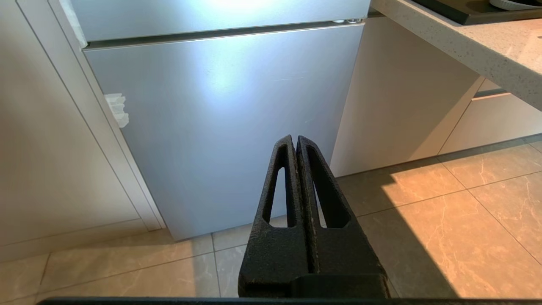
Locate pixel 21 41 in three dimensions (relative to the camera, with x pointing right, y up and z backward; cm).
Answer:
(-51.0, 22.1, -56.6)

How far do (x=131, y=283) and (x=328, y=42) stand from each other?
1019mm

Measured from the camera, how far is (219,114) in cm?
71.8

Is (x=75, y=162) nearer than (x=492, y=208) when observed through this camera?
Yes

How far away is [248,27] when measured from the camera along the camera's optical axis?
23.27 inches

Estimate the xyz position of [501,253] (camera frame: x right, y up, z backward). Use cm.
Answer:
(89.7, -40.6, -106.8)

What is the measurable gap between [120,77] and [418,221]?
119.7 cm

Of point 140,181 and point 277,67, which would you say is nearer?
point 277,67

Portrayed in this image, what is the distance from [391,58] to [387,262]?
0.735 metres

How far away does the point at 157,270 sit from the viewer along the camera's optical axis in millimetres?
1006

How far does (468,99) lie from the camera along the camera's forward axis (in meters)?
1.078

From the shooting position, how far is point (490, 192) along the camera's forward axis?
1.270 m

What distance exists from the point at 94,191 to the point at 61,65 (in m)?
0.436

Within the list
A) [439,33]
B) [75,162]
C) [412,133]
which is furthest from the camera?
[412,133]

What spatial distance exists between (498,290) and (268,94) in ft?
3.499

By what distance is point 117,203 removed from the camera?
0.959 meters

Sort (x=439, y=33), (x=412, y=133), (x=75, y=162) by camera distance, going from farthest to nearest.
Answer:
(x=412, y=133)
(x=75, y=162)
(x=439, y=33)

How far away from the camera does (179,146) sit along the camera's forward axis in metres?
0.755

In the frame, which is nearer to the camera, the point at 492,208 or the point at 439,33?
the point at 439,33

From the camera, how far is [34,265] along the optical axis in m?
1.008

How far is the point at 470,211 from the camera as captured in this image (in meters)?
1.197

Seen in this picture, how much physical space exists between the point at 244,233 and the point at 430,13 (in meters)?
0.927

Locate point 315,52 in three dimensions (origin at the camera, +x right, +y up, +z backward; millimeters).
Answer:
(107, 238, -674)
